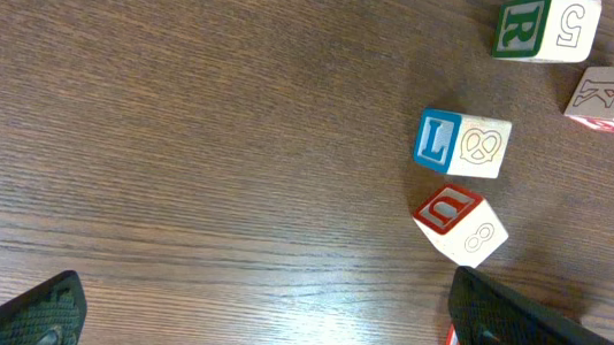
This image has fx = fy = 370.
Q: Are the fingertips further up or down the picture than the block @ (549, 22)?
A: The fingertips are further down in the picture.
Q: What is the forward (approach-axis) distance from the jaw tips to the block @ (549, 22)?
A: The block @ (549, 22) lies ahead of the gripper tips, along the gripper axis, by 11.5 cm.
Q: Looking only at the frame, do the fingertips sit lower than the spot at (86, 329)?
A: No.
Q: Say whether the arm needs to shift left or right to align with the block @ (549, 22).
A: Aligning the TCP with the block @ (549, 22) requires a shift to the right.
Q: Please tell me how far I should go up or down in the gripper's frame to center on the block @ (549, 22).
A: The up/down move of the end effector in its own frame that lines it up with the block @ (549, 22) is 5.3 cm up.
